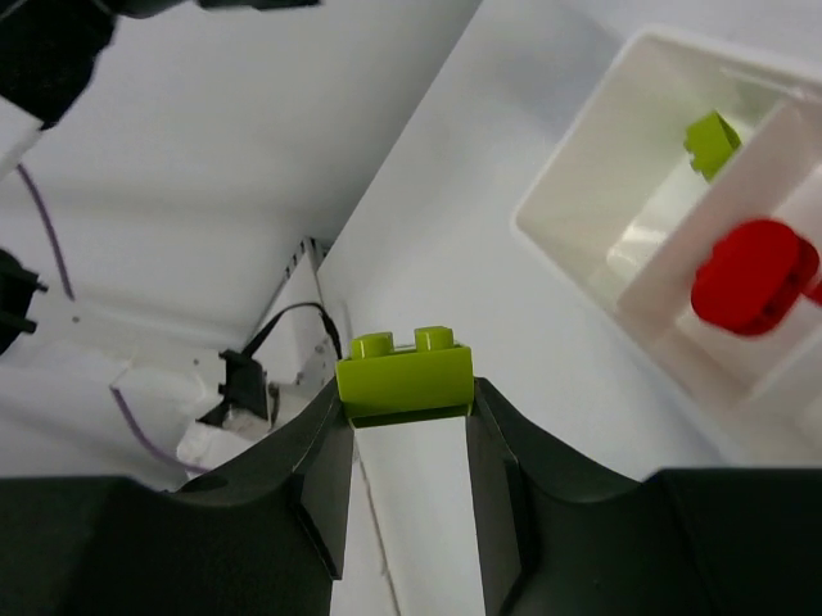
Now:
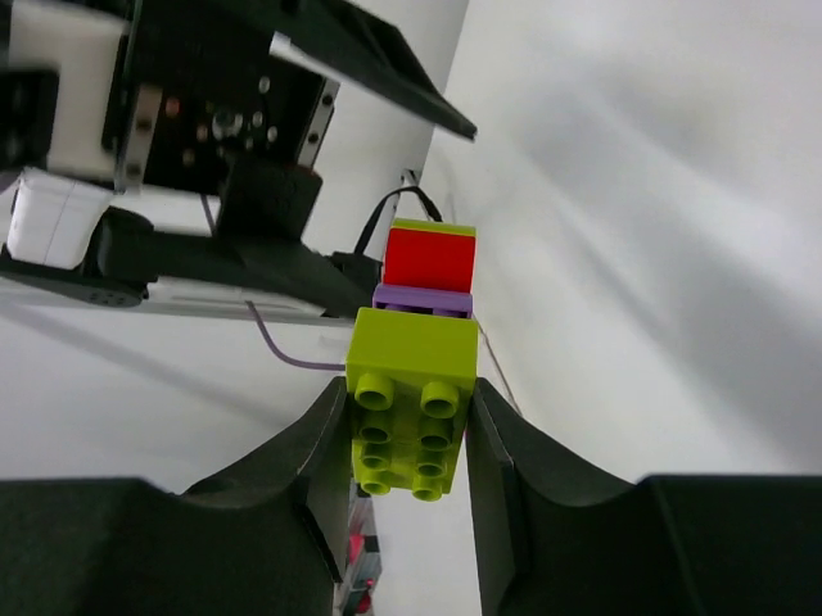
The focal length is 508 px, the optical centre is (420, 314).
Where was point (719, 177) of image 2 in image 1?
hidden
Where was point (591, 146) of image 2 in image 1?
[509, 378]
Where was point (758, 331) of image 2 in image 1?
out of view
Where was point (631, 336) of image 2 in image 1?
hidden
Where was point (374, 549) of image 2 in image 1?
out of view
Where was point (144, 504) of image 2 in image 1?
on the gripper
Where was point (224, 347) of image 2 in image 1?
[54, 376]
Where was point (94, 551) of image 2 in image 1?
on the gripper
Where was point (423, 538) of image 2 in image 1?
out of view
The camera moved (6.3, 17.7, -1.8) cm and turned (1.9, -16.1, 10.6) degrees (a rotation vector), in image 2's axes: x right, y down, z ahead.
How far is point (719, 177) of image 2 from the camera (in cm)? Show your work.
In image 1: hidden, so can't triangulate
Estimated depth ≈ 29.0 cm
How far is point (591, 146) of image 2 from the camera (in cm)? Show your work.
In image 1: (509, 378)
Lens distortion: small
With the camera's turn undone = (509, 378) rotated by (-1.9, 16.1, -10.6) degrees = (682, 369)
Shift in y = 369 − 146 = 223 px
Pixels from centre = 369 − 314 = 55 px
Depth = (focal length × move down − pixels from centre × move ahead) ÷ shift = (508 × 17.7 − 55 × (-1.8)) ÷ 223 = (8991.6 − (-99)) ÷ 223 = 9090.6 ÷ 223 = 40.8 cm
